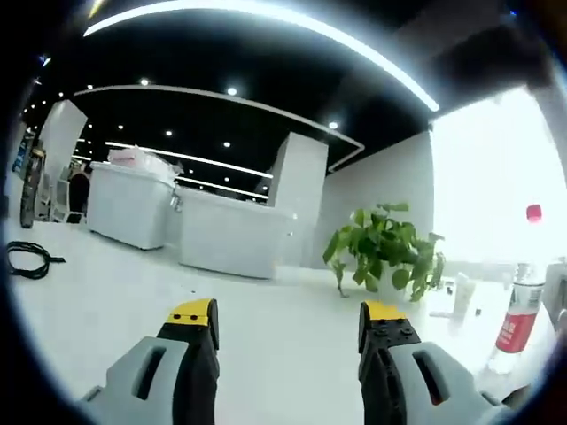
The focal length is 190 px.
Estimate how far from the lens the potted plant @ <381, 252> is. 48 cm.
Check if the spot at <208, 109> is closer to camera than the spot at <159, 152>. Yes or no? Yes.
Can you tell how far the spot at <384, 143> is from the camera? 271 cm.
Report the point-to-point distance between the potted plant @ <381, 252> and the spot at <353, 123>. 274 cm.
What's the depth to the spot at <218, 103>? 267 cm.
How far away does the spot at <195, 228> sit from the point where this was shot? 52 cm.
